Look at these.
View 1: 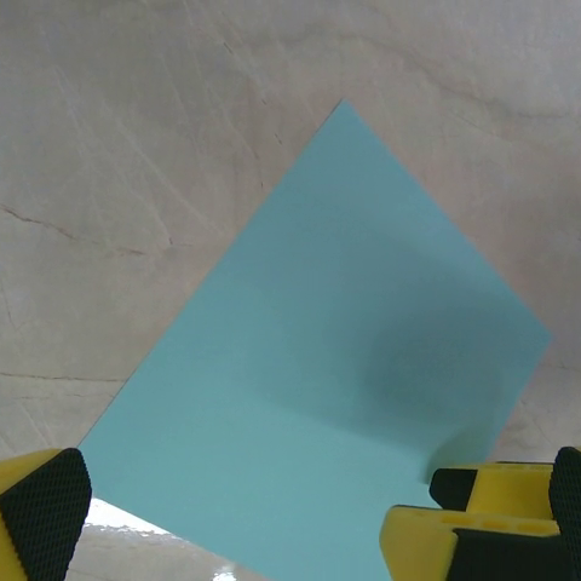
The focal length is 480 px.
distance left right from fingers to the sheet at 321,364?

It's 0.003 m right.

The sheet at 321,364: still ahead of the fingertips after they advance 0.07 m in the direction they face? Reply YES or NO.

YES

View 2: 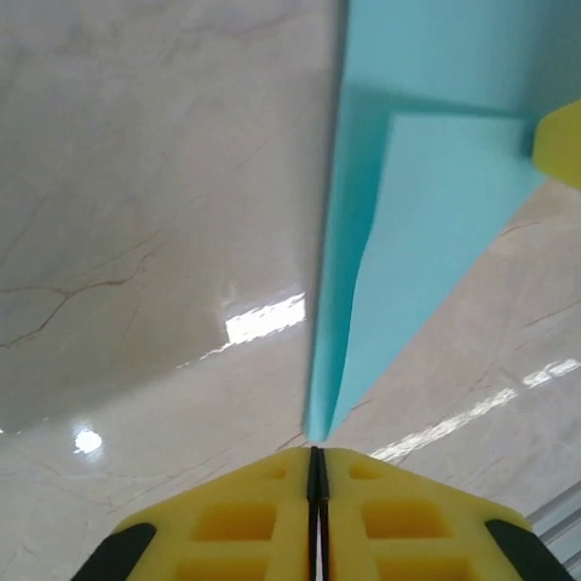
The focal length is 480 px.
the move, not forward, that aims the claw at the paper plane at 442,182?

I'd say 0.037 m right and 0.041 m up.

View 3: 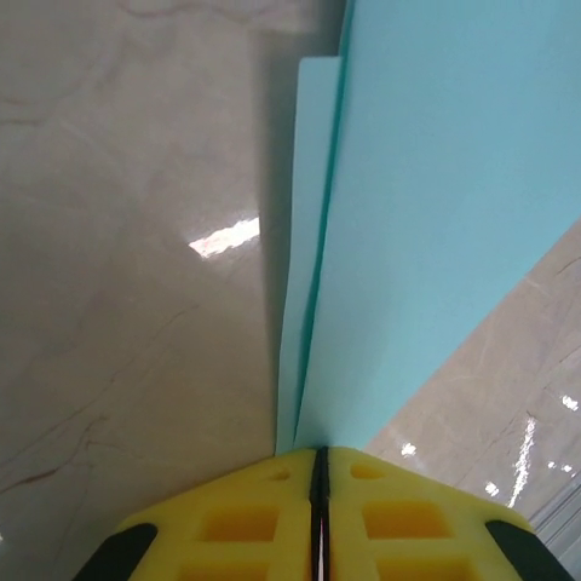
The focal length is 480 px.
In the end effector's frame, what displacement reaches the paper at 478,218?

0.031 m right, 0.045 m up and 0.020 m forward in the hand's frame.

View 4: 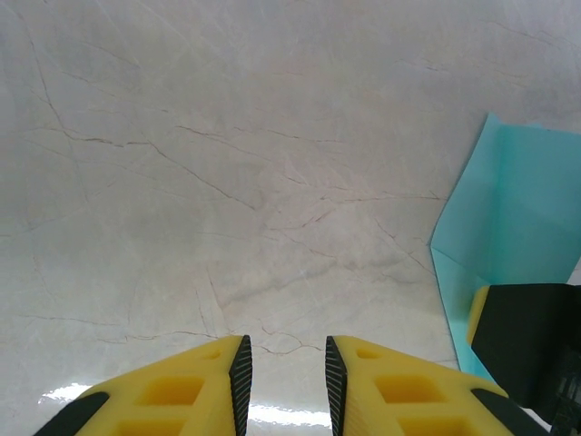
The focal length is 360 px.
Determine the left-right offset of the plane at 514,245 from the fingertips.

Close to 0.146 m right.

